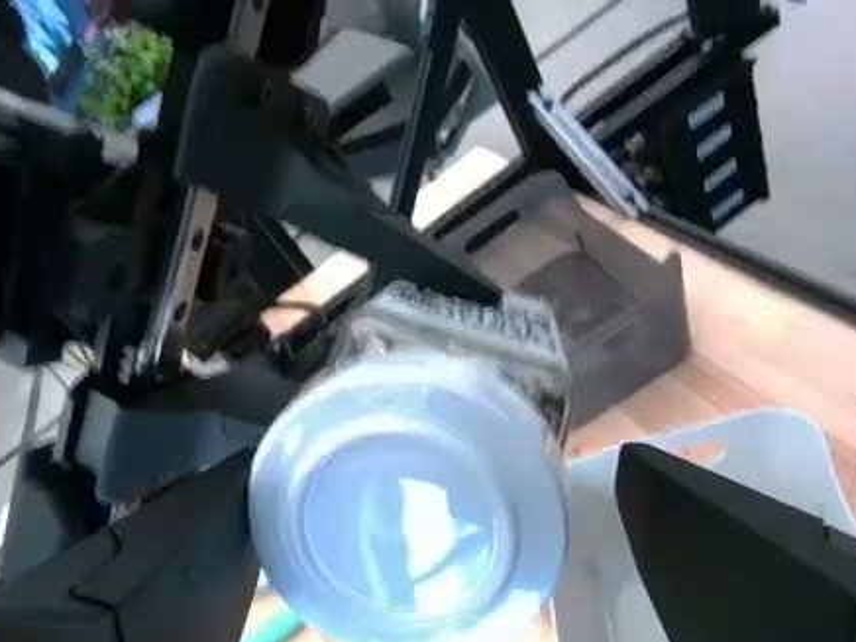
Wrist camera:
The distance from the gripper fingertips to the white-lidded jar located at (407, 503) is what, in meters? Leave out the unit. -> 0.026
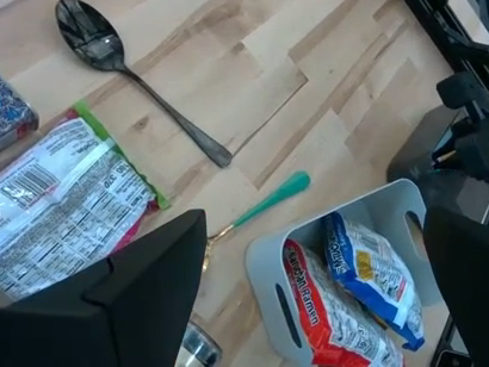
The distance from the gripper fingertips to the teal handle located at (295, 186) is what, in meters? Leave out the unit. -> 0.321
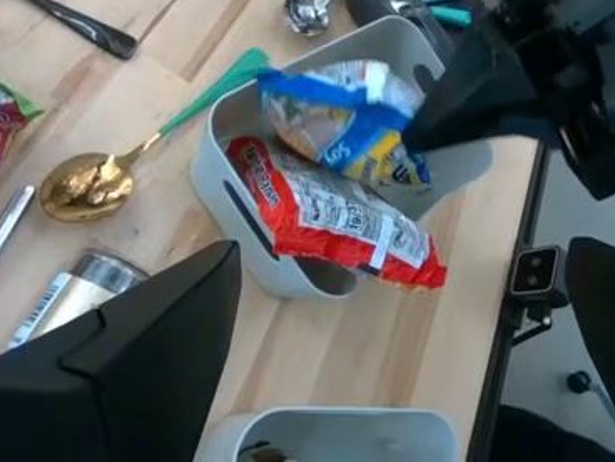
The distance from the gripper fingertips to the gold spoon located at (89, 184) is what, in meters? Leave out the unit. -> 0.261
